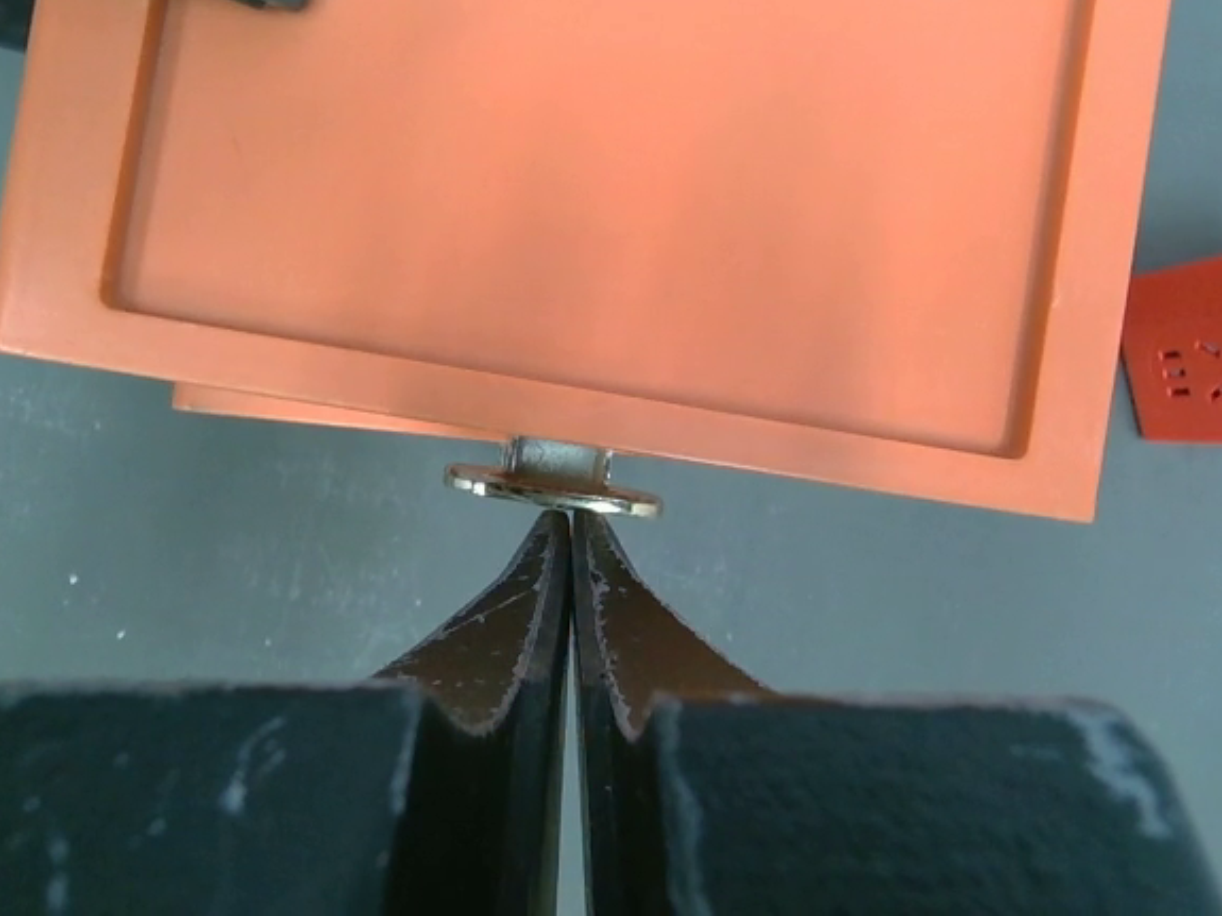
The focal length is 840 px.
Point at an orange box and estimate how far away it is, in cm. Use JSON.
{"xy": [759, 183], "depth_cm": 12.6}
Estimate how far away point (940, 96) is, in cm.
13.0
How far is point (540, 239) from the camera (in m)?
0.12
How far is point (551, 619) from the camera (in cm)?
9.5
